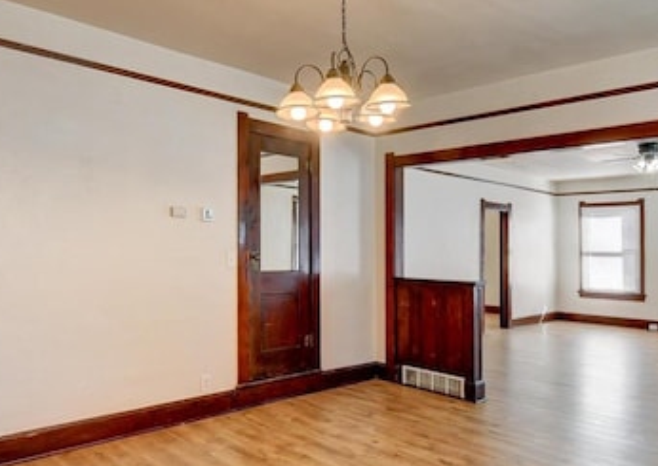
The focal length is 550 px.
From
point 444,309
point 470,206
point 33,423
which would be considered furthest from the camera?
point 470,206

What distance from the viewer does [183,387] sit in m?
4.13

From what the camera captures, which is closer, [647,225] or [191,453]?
[191,453]

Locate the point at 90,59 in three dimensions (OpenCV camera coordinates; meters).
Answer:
(-1.62, -1.16, 3.75)

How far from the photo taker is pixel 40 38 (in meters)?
3.53

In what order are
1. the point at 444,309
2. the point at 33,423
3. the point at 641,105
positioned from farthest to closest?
the point at 444,309
the point at 641,105
the point at 33,423

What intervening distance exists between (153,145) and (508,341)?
613 cm

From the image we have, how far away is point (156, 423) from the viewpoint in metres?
3.94

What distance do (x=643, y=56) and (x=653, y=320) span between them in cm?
678

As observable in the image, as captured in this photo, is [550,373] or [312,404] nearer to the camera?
[312,404]

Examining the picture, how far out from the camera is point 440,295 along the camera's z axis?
17.3ft

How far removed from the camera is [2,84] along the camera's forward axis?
11.0 feet

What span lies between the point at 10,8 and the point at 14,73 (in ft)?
1.29

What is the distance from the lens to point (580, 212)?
1054 cm

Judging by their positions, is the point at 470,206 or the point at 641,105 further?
the point at 470,206

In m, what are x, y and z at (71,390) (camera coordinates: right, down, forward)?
(-1.72, 1.05, 3.54)

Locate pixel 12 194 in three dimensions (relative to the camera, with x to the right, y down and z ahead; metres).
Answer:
(-1.96, -0.23, 3.35)

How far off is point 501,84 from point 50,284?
3.97m

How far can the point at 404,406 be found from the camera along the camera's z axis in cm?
469

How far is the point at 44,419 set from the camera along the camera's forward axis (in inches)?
134

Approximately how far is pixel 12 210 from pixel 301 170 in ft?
8.35

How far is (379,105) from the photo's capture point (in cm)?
277

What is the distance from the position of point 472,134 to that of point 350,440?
2.95 m
